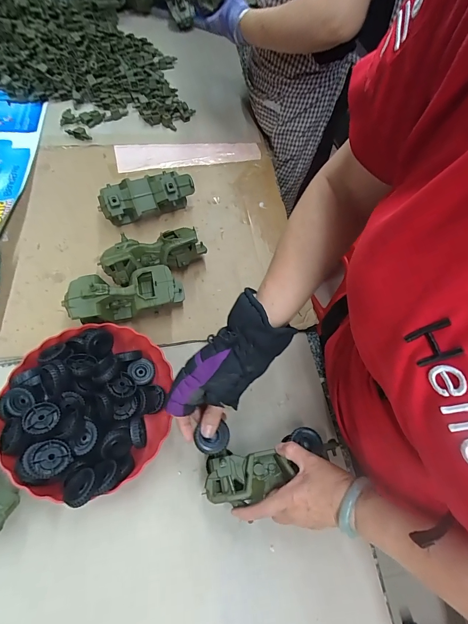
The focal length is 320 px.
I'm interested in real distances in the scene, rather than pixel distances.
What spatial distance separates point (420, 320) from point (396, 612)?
1.317 metres

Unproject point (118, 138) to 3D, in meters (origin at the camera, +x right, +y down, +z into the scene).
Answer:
(-0.296, -0.444, 0.822)

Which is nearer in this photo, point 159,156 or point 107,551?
point 107,551

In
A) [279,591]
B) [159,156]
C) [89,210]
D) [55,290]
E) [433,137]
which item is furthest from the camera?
[159,156]

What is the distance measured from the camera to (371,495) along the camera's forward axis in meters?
0.348

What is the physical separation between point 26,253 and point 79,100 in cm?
53.0

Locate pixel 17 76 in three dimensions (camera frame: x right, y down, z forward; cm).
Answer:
(-59.2, -64.5, 87.9)

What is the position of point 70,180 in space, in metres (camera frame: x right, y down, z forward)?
(-0.375, -0.300, 0.735)

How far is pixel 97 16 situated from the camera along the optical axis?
1086 millimetres

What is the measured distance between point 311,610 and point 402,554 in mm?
194

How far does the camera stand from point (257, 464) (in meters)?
0.438

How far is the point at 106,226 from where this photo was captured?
2.253 feet

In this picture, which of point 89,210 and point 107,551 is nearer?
point 107,551

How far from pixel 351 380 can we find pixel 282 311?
110 mm

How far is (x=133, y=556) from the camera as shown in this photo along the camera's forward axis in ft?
1.429

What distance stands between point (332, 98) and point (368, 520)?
0.866m

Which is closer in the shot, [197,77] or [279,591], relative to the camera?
[279,591]

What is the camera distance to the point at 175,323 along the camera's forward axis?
58.3 centimetres

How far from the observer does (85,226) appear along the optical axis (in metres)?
0.676

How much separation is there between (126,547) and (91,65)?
1168mm

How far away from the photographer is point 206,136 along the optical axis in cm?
90.9

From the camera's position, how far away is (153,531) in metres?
0.447

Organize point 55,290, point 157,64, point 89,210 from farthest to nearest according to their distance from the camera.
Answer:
point 157,64
point 89,210
point 55,290
